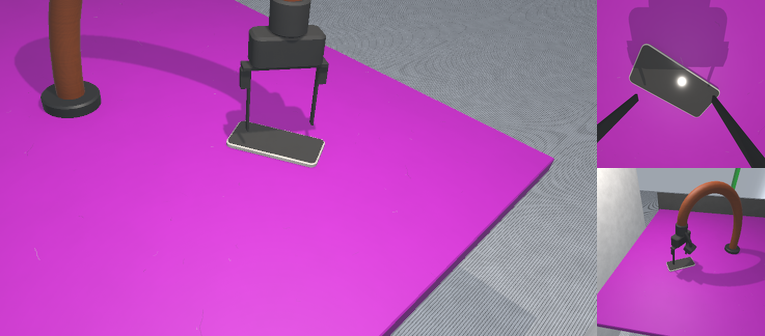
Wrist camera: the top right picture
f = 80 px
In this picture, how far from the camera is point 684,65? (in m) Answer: About 0.132 m
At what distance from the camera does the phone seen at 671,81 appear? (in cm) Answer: About 13.3 cm
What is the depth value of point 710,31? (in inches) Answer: About 4.5 in
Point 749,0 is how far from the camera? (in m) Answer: About 0.101 m
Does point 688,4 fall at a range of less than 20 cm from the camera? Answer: Yes
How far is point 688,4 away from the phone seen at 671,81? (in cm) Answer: About 10.5 cm
